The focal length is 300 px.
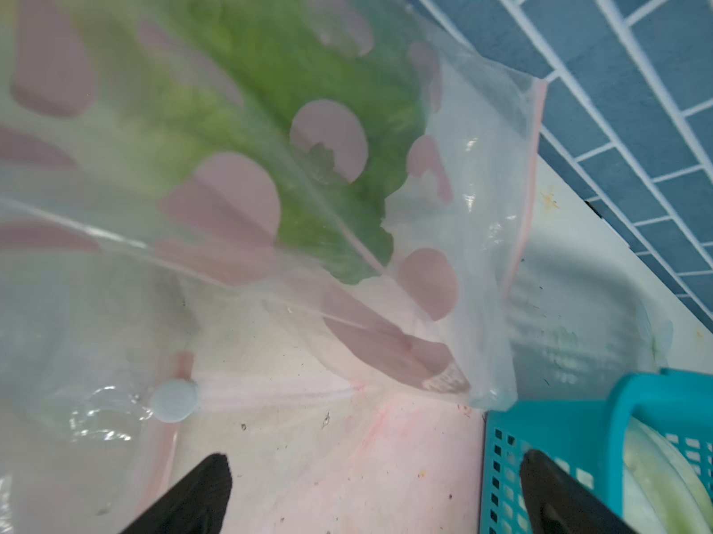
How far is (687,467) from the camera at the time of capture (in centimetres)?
21.4

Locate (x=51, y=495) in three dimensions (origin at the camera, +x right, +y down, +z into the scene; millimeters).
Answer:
(-127, 89, 126)

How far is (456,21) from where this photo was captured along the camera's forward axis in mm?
231

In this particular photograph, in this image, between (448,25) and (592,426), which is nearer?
(592,426)

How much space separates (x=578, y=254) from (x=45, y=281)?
408 mm

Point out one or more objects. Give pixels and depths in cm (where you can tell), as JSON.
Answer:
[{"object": "pale round slider", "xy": [174, 399], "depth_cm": 14.6}, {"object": "clear zip-top bag", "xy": [478, 221]}]

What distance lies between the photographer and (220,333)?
159 millimetres

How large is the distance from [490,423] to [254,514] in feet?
0.55

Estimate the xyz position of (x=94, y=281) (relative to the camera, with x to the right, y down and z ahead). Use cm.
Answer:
(-11.7, 0.7, 14.2)

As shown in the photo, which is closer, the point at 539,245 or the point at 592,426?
the point at 592,426

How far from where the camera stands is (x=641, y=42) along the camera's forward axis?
0.20 m

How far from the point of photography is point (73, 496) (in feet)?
0.42

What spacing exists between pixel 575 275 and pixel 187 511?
0.36 metres

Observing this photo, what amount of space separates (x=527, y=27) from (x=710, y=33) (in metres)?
0.10

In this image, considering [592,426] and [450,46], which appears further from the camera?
[450,46]

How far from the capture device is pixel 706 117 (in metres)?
0.21

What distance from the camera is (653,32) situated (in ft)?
0.62

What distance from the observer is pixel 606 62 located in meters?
0.21
